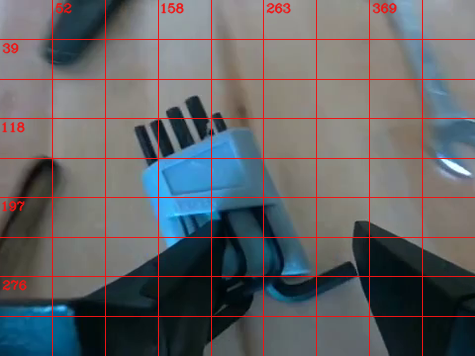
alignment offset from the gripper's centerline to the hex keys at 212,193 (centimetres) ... left: 2.7; up: 1.6
